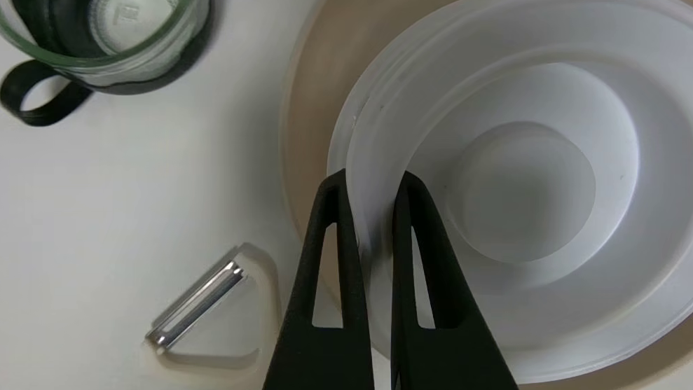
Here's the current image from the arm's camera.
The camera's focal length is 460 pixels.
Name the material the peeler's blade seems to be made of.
shiny metal

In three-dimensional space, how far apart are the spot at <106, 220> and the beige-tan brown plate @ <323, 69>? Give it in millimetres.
Approximately 123 mm

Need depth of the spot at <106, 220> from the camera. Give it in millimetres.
Approximately 207 mm

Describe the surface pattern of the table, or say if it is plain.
plain, no pattern

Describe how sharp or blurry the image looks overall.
slightly soft and blurry

